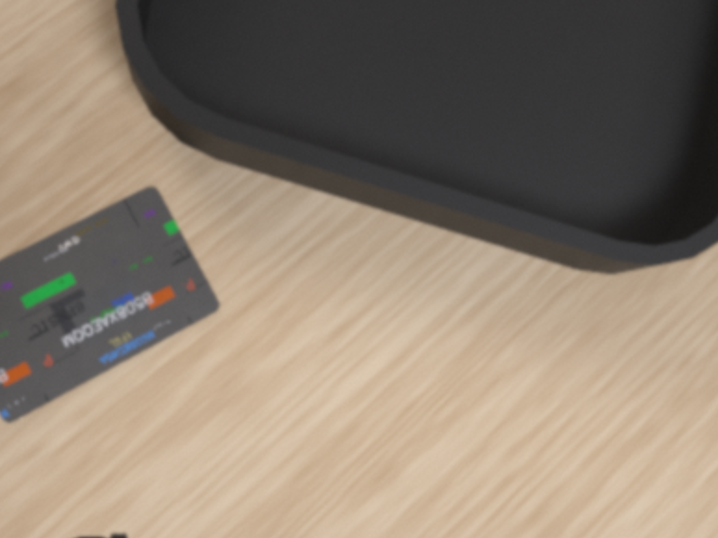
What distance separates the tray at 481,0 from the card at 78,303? ~20.1 centimeters
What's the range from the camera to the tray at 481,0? ~34.7 centimeters
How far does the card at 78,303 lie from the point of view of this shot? ~31.1 centimeters
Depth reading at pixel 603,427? ~34.1 centimeters
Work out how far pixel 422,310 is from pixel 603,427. ~8.7 centimeters
